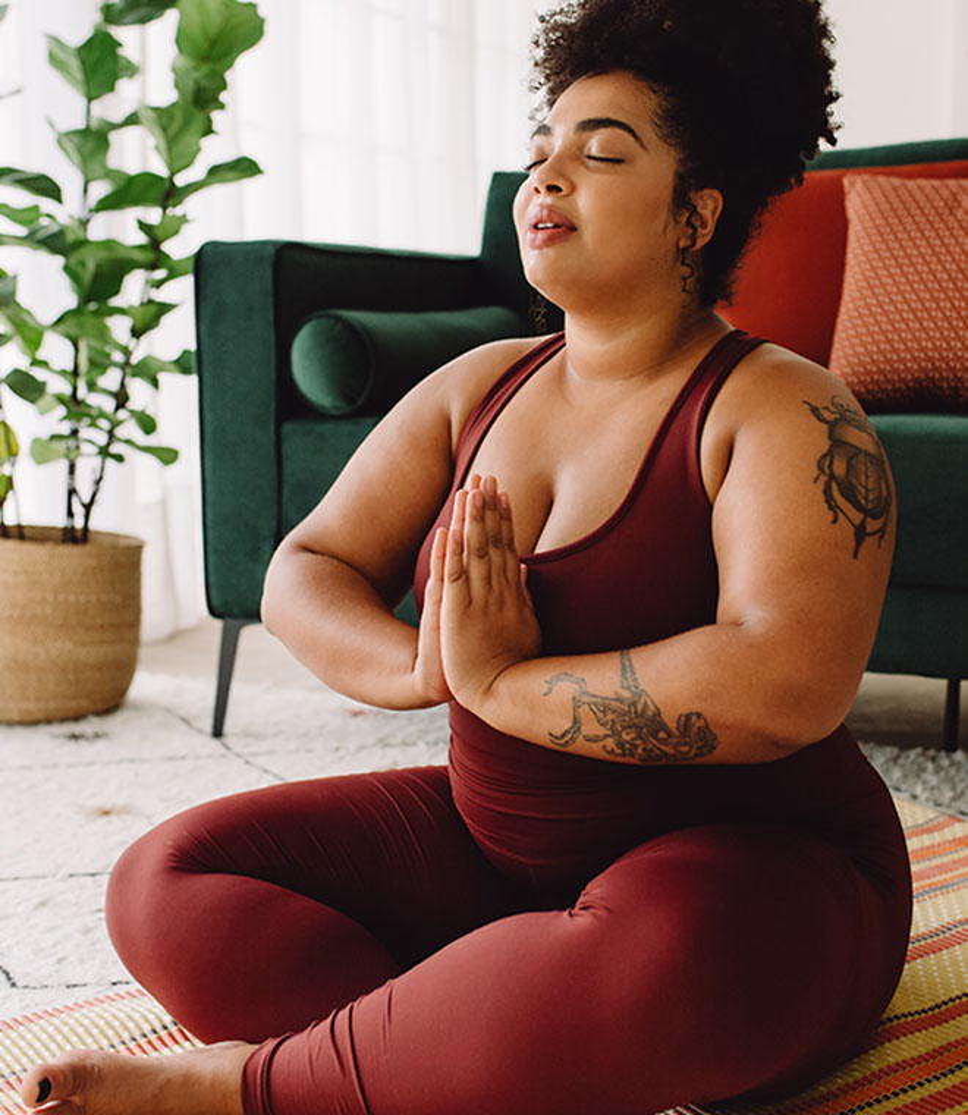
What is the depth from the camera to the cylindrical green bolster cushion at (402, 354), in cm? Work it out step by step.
Opposite edges: (293, 337), (529, 333)
Actual span across the view: about 37.0 cm
Apparent span = sqrt((529 - 293)^2 + (337 - 333)^2) = 236 px
Focal length: about 1310 px
Distance = focal length * actual span / apparent span = 1310 * 37.0 / 236 = 205.4 cm
